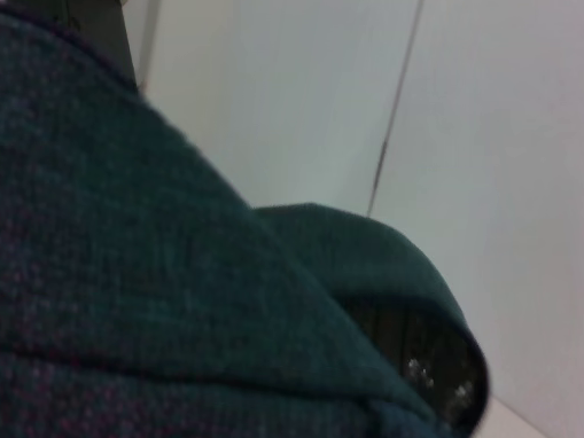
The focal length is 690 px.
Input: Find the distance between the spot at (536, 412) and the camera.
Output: 47 cm
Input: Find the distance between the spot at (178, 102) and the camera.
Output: 94 cm
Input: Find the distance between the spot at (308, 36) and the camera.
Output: 67 cm
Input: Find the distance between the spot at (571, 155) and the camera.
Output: 43 cm
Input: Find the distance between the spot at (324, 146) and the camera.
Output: 65 cm
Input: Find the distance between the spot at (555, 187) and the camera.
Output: 44 cm
